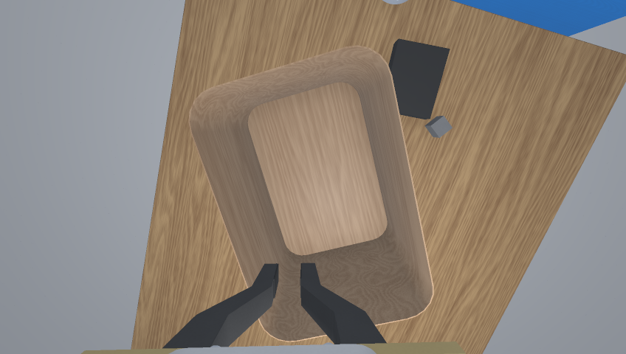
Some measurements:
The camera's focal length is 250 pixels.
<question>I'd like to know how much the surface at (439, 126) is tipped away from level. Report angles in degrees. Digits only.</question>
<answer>0</answer>
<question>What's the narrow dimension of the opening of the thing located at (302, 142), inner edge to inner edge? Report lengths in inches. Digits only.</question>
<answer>10</answer>
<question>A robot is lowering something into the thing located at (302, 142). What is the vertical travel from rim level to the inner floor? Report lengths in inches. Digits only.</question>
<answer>10</answer>
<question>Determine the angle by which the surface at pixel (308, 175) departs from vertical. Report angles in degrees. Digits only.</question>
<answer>90</answer>
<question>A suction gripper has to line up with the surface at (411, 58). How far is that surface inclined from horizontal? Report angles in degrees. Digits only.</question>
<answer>0</answer>
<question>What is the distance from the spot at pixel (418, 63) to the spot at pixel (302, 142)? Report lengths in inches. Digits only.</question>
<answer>11</answer>
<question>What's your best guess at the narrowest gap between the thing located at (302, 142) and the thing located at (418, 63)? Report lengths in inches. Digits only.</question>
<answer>1</answer>
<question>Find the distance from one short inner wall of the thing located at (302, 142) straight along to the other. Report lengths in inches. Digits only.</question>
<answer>14</answer>
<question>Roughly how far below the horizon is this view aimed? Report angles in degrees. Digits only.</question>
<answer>78</answer>
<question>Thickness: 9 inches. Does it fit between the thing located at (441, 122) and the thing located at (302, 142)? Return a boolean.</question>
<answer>False</answer>
